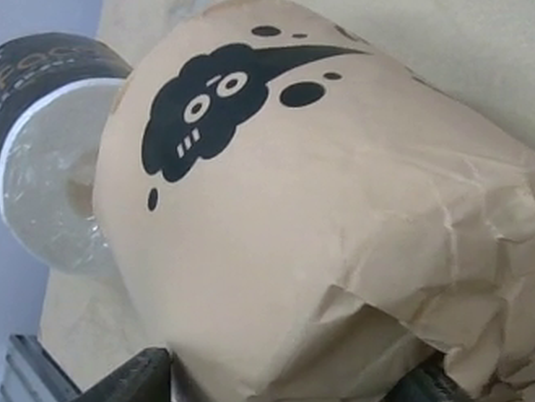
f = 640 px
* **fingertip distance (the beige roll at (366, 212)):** 5.4 cm
